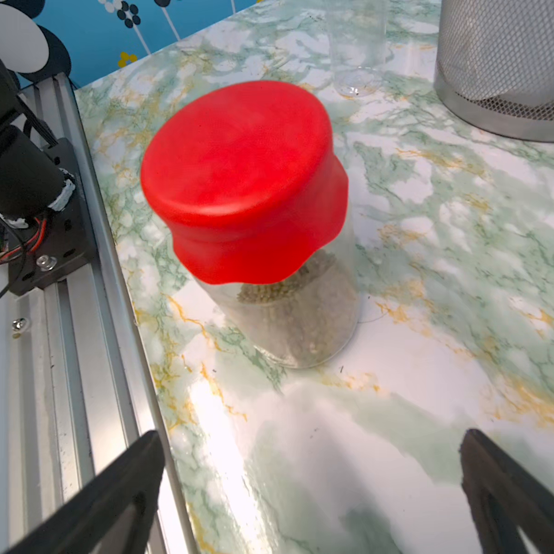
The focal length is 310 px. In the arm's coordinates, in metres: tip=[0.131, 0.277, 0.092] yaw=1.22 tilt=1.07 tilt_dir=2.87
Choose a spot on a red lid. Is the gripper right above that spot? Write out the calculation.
Red lid: pixel (245, 179)
Going straight down, the gripper lands at: (327, 469)
Error right in the picture ≈ -0.011 m
Error up in the picture ≈ 0.058 m
Picture right, in the arm's axes = (cos(yaw), sin(yaw)) = (cos(1.22), sin(1.22)) = (0.344, 0.939)
Picture up, in the arm's axes = (-sin(yaw), cos(yaw)) = (-0.939, 0.344)
Move = error right × picture right + error up × picture up = -0.011 × (0.344, 0.939) + 0.058 × (-0.939, 0.344) = (-0.058, 0.010) m
Target = tip + move = (0.131, 0.277) + (-0.058, 0.010) = (0.073, 0.287) m
Distance to move = √((-0.058)² + 0.010²) = 0.059 m
Lined up (within 0.02 m)? 0.059 ≥ 0.02, so no
